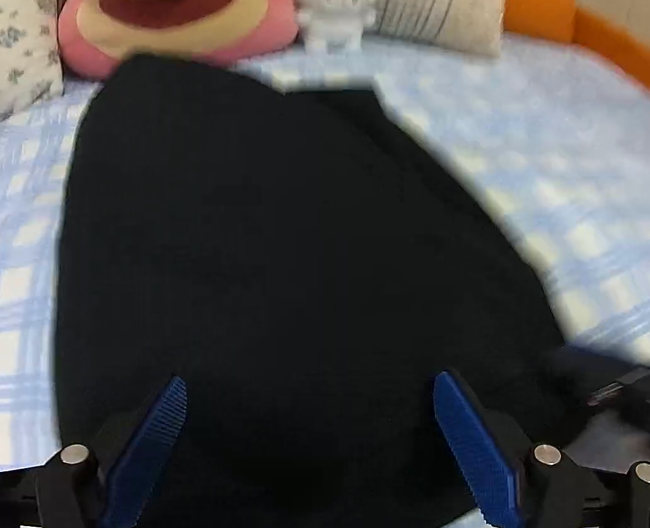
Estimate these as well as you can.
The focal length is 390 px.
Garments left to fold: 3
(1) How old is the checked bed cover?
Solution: I can't tell its age from a photo.
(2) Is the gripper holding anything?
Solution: No, it looks open and empty.
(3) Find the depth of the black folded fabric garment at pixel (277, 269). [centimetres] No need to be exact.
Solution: 16
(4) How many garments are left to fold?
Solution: 3 garments
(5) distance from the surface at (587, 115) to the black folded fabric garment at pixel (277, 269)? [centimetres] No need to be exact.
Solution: 60
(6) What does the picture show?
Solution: A large piece of black fabric lies on a blue and white checked bed cover, with pillows and plush items behind it and two blue-padded gripper fingers in front.
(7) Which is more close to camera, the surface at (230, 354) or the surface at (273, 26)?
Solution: surface at (230, 354)
